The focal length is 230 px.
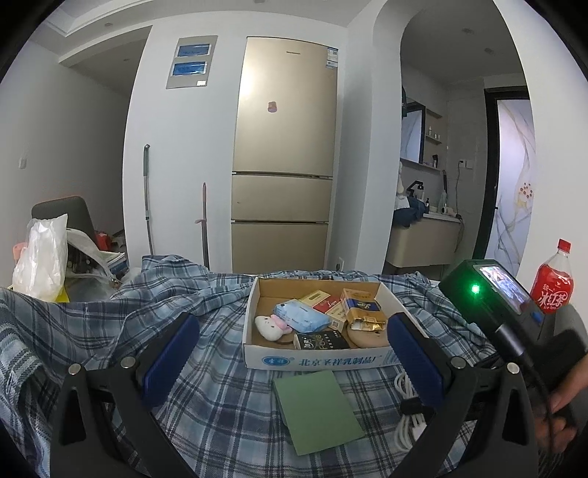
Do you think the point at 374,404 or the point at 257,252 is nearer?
the point at 374,404

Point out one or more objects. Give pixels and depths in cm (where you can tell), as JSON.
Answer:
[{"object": "red drink bottle", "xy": [555, 283]}, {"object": "gold fridge", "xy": [283, 154], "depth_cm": 107.5}]

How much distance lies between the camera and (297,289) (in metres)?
0.407

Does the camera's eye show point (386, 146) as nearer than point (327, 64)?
No

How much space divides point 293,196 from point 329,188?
0.204 metres

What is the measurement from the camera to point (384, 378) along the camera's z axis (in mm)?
234

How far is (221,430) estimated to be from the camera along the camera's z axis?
0.154 meters

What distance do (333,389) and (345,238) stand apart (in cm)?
143.9

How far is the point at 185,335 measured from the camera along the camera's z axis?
0.088 metres

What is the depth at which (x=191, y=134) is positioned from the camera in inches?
53.39

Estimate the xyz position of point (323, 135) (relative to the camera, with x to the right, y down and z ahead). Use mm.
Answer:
(153, -591, 1078)

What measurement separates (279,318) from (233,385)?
0.140 metres

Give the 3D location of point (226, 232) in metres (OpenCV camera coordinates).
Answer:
(-0.509, -0.115, 1.639)

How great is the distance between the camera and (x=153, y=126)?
49.66 inches

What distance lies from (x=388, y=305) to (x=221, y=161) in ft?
4.869

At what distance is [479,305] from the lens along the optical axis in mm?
102

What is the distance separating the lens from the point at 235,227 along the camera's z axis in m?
1.142

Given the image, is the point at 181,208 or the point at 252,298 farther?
the point at 181,208
